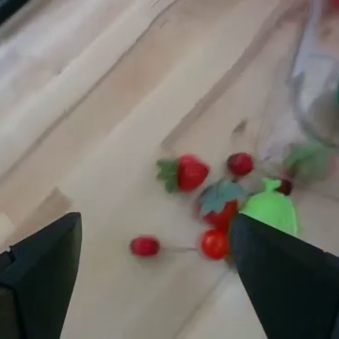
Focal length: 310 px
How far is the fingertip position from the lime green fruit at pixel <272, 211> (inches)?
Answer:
6.5 in.
